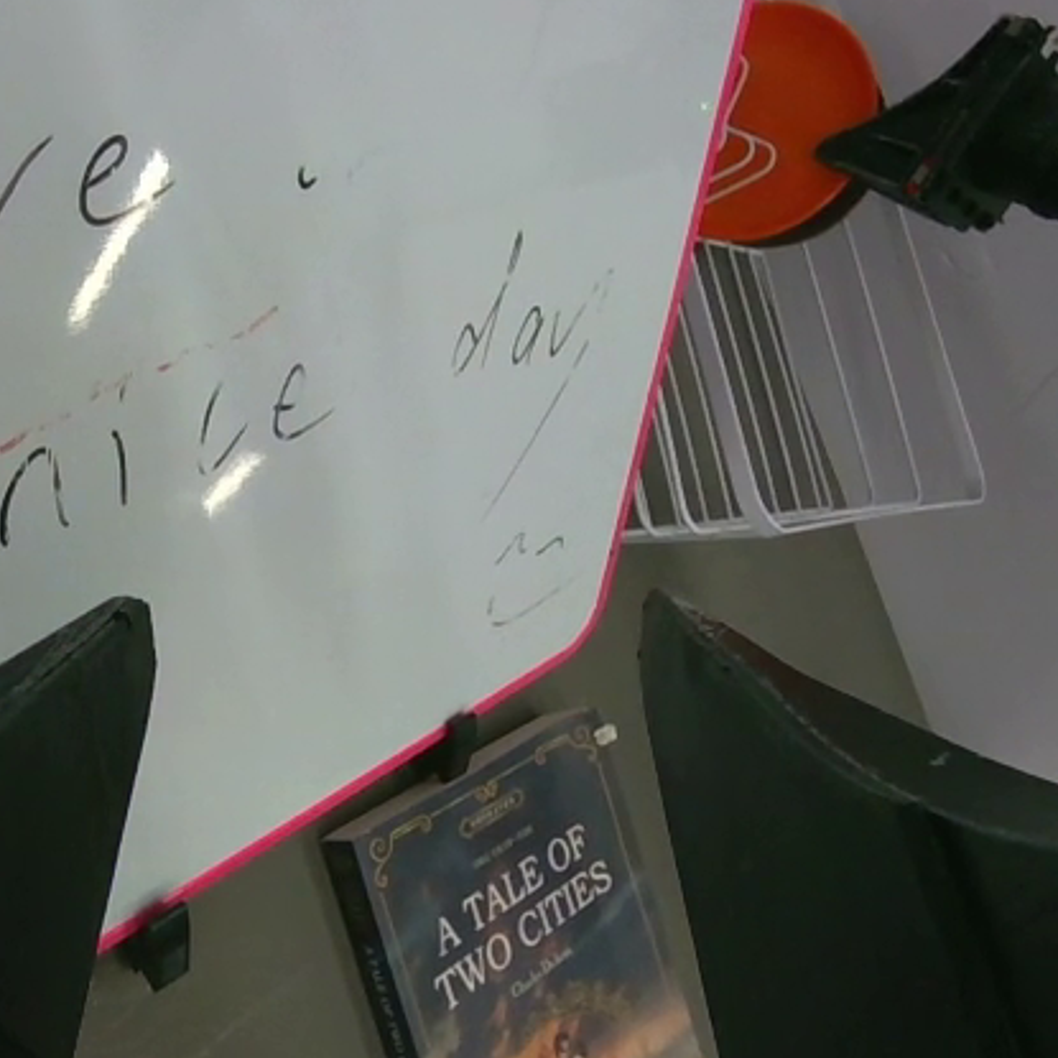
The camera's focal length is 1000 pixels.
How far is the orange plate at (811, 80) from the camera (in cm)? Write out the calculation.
Actual size ≈ 14.1 cm
Edge pixels: (770, 240), (827, 10)
Apparent size = √((827 - 770)² + (240 - 10)²) = 237 px
Depth = focal length × actual size / apparent size = 1000 × 14.1 / 237 = 59.5 cm
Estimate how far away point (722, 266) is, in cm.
70.7
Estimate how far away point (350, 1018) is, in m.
0.365
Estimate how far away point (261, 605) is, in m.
0.285
